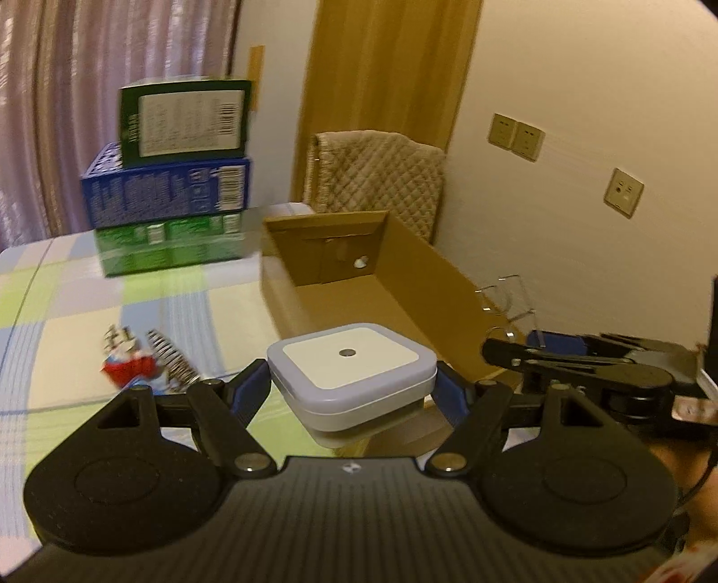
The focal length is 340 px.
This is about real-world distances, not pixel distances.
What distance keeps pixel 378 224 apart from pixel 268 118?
1.874 ft

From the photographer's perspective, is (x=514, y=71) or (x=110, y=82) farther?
(x=110, y=82)

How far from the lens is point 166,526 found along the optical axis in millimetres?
38

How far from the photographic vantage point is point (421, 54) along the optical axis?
0.720 meters

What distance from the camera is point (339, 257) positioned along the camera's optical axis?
0.548 meters

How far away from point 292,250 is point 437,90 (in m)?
0.685

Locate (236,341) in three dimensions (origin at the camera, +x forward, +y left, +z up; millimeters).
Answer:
(435, 157, -77)

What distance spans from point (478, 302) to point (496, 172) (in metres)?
0.623

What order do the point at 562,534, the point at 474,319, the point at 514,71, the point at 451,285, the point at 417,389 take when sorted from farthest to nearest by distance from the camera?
the point at 514,71
the point at 451,285
the point at 474,319
the point at 417,389
the point at 562,534

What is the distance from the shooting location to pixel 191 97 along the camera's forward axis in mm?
381

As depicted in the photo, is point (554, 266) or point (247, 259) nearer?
point (247, 259)

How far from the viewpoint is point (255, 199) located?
1.077 metres

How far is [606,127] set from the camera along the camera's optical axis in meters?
0.542

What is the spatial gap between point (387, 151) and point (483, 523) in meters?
0.855

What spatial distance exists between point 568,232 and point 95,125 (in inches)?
67.25

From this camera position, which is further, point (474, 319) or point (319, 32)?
point (319, 32)

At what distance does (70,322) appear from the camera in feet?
1.237

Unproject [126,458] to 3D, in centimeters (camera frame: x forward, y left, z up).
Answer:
(5.2, 4.8, -3.7)

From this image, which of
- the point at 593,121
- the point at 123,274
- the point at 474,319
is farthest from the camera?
the point at 593,121

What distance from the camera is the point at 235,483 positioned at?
54 mm

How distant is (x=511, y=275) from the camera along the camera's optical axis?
88.1cm

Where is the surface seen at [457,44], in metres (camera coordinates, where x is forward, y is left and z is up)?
(0.745, -0.302, 0.692)

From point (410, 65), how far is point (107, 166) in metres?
0.741
